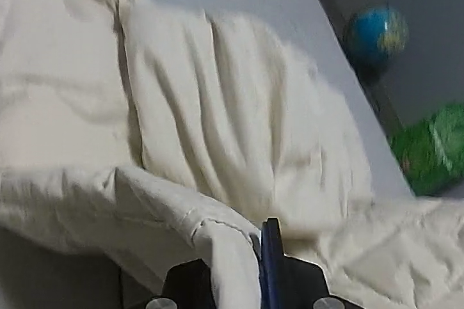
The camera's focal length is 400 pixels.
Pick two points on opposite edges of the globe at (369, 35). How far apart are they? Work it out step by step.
True span: about 27.4 cm
Opposite edges: (351, 17), (393, 59)
Span in pixels = sqrt((393 - 351)^2 + (59 - 17)^2) = 59 px
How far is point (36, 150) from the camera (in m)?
0.278
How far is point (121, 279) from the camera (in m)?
0.300
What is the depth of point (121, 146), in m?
0.332
